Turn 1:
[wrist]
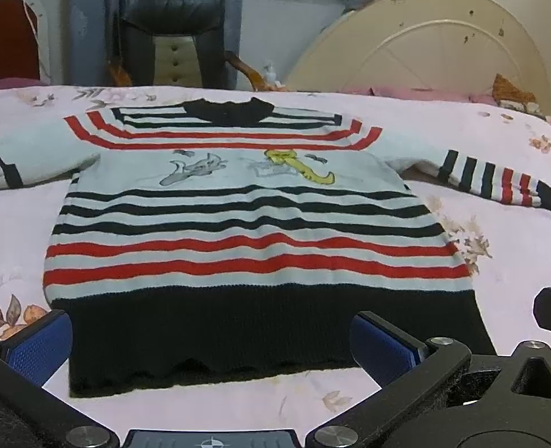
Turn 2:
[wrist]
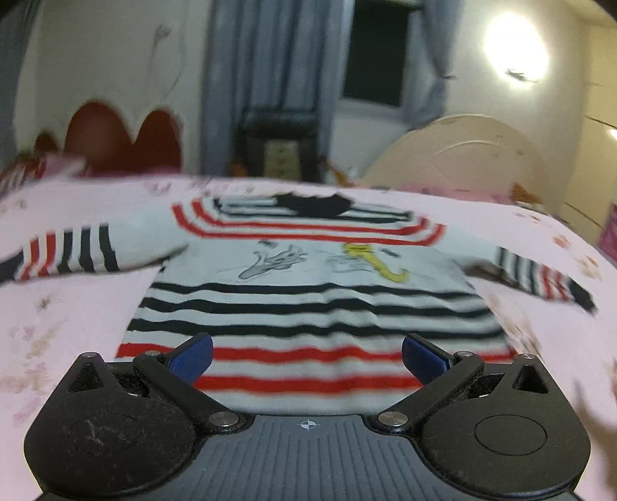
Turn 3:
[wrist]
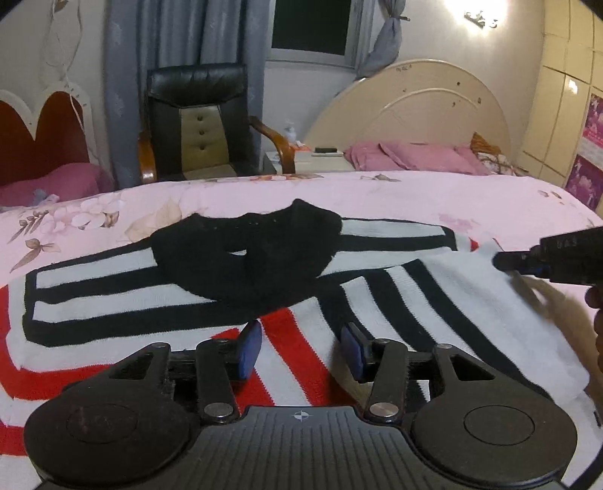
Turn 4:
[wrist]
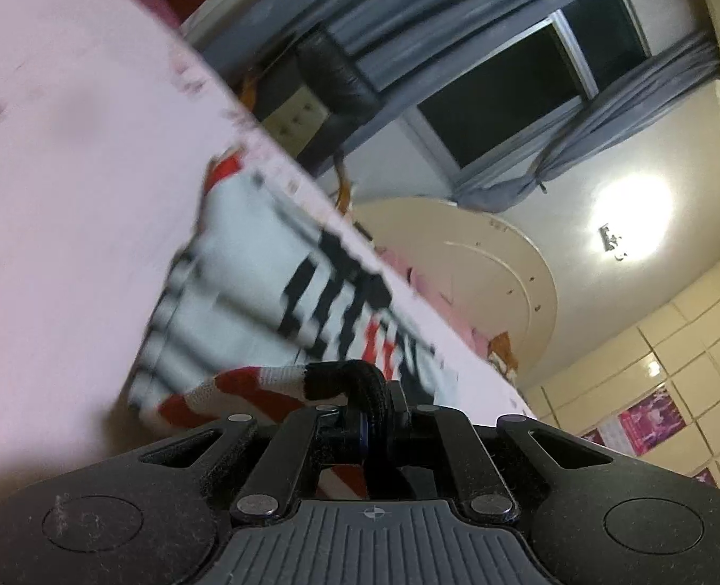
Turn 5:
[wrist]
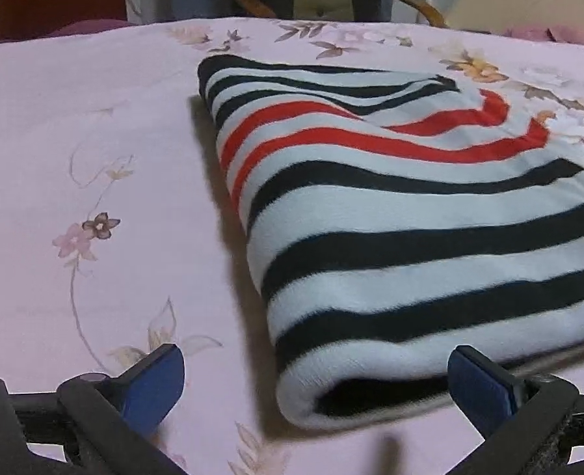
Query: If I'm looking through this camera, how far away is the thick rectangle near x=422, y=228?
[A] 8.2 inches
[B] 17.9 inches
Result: A
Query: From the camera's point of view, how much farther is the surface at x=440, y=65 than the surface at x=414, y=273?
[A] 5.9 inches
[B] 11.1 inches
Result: B
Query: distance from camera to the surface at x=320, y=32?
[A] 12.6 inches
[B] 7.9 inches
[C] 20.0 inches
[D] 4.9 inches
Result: C
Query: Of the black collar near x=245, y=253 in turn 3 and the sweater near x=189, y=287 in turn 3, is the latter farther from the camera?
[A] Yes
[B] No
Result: B
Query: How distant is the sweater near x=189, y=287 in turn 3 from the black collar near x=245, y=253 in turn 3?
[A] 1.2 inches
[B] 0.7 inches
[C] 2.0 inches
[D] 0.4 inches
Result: C
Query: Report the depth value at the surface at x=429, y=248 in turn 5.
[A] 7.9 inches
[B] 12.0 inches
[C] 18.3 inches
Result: A
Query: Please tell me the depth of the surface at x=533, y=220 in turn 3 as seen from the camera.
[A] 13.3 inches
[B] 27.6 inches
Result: A
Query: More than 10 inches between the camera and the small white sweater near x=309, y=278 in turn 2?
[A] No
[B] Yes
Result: B
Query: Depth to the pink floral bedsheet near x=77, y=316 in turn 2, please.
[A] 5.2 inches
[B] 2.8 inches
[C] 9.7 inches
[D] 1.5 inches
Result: C
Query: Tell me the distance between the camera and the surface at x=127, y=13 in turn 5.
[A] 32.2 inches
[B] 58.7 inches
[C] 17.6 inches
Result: B
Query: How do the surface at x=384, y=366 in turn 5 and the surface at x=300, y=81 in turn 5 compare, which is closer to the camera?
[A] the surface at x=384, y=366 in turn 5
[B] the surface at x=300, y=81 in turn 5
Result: A
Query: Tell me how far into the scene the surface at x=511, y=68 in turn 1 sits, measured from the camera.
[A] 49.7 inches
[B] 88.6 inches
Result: B
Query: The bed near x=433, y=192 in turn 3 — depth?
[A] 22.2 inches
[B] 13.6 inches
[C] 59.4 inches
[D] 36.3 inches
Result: B
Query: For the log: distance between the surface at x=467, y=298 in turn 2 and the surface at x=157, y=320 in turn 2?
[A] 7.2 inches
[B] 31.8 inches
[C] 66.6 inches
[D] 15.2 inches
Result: D
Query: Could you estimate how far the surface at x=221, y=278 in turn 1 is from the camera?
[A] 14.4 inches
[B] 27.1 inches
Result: A
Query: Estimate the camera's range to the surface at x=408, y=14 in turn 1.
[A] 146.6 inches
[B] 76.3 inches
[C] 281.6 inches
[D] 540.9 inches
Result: B
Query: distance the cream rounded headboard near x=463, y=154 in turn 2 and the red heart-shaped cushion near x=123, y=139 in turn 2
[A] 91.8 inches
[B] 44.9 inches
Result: A
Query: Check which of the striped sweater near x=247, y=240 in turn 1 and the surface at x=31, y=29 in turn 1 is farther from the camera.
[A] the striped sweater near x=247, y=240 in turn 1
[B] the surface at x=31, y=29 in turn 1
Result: B
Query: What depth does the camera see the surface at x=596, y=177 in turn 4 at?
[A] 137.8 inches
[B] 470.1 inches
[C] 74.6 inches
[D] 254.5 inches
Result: C
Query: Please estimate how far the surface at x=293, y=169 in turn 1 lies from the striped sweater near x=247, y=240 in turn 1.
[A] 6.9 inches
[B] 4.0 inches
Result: A
